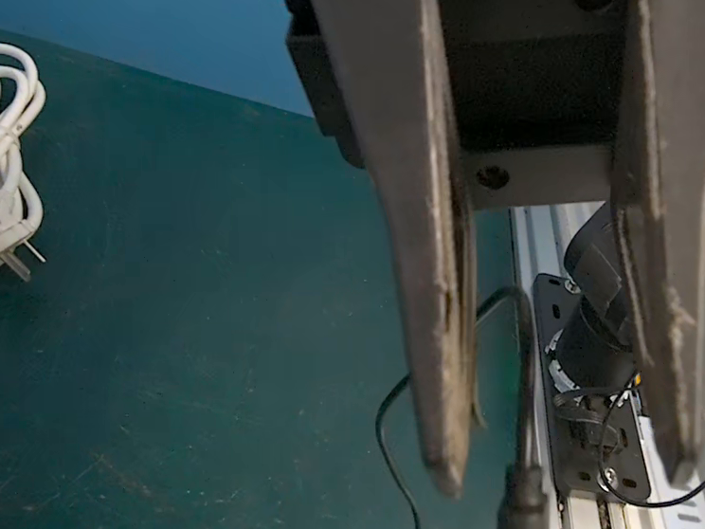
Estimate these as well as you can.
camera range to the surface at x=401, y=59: 9.9 cm.
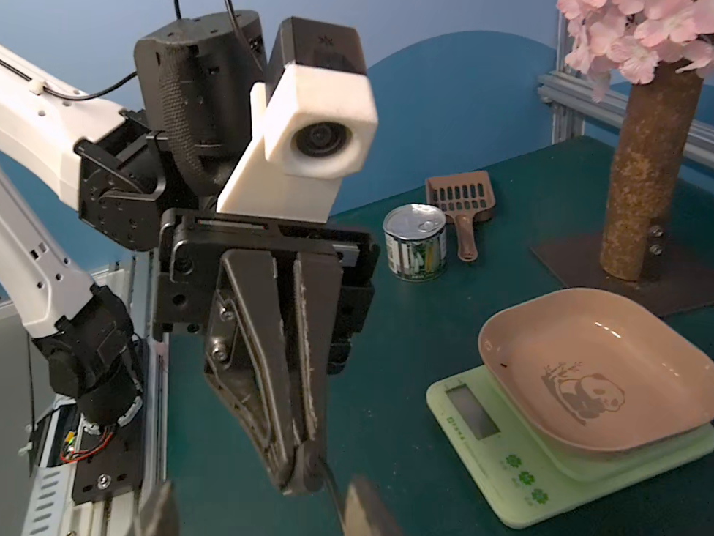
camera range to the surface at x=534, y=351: 51.3 cm.
